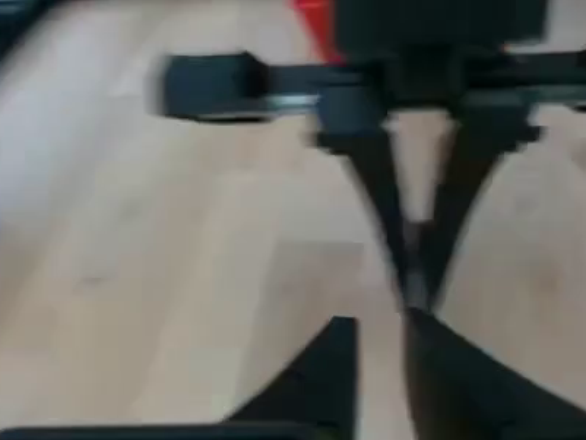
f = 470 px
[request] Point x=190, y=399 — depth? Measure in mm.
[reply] 215
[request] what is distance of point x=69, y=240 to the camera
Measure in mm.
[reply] 298
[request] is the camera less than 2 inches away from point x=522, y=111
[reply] nope
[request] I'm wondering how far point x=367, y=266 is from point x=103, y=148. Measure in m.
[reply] 0.216
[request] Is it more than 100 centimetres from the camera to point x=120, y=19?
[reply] nope
